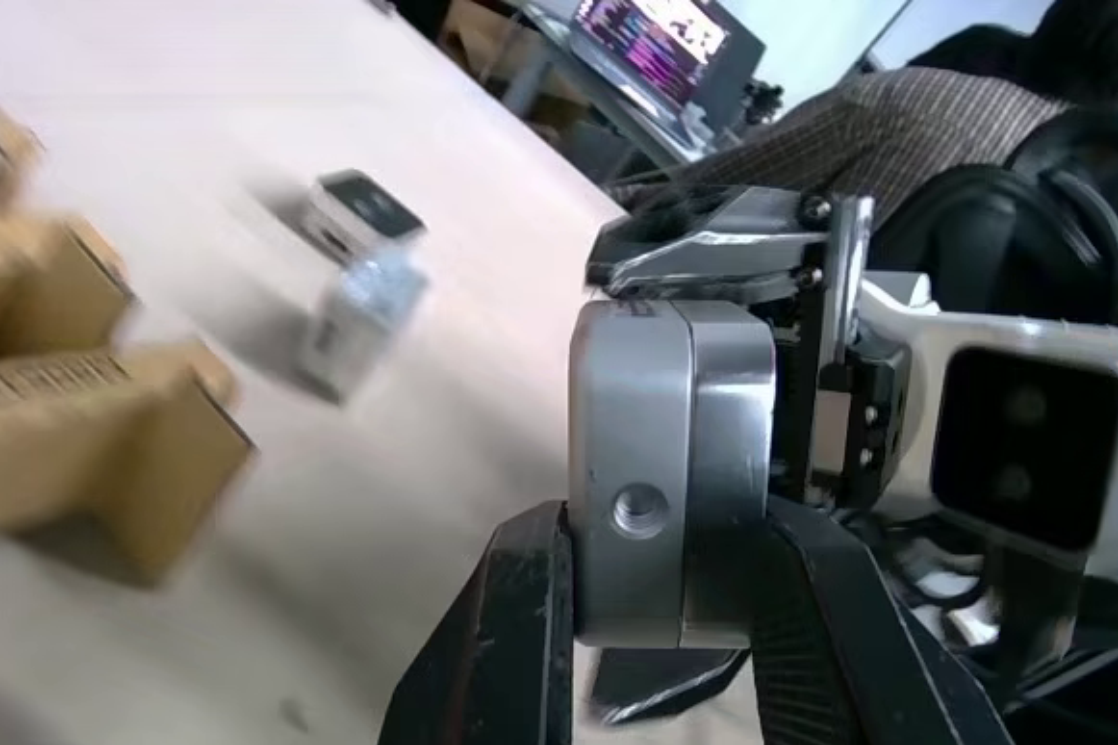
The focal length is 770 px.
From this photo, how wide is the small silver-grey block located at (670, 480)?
2.4 centimeters

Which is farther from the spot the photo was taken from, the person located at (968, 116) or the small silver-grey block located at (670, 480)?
Farther: the person

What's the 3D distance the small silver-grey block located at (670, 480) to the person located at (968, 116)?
Around 95.9 centimeters, point to point.

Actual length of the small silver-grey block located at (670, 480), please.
About 4.5 centimeters.

